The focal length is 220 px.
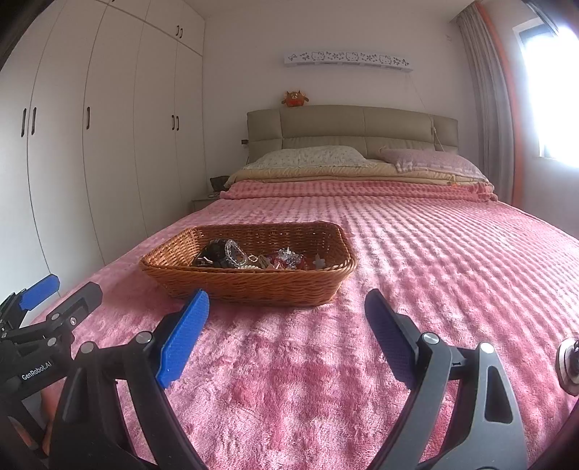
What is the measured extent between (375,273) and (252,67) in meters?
2.110

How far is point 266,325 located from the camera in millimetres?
236

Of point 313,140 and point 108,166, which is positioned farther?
point 313,140

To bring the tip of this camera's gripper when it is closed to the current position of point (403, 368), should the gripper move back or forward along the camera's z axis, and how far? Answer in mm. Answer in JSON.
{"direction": "back", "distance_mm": 63}

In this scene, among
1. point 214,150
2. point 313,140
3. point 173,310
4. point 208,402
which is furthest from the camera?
point 214,150

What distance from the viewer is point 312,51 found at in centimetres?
144.8

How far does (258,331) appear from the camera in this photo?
228 millimetres

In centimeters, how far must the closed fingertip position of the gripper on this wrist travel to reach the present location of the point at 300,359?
10.1

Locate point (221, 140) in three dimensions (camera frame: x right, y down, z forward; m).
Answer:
(-0.626, -0.884, 1.888)

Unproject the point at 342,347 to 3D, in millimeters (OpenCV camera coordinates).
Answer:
(53, 112, 198)

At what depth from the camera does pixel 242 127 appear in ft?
5.984

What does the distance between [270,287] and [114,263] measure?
0.413 meters

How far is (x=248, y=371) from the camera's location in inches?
6.89

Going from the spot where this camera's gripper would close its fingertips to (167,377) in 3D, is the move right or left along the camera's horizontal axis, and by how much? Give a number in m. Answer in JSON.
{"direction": "left", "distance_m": 0.042}

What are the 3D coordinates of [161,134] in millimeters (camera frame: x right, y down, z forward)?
(-928, -736, 1324)

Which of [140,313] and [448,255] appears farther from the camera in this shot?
[448,255]

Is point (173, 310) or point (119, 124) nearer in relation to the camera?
point (173, 310)

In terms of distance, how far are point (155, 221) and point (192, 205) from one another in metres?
0.481

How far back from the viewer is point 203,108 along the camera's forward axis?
1.801 metres

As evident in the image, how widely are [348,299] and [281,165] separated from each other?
3.491ft

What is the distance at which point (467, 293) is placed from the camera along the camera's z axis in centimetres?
23.9

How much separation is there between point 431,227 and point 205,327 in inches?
22.26

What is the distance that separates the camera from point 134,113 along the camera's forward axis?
1.009 metres

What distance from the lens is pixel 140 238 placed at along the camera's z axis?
1197mm

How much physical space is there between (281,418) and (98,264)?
122.4cm

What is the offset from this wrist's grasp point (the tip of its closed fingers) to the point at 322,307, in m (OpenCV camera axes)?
(0.040, 0.053, 0.133)

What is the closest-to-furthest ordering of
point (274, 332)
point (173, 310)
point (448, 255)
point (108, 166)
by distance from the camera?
point (274, 332) → point (173, 310) → point (448, 255) → point (108, 166)
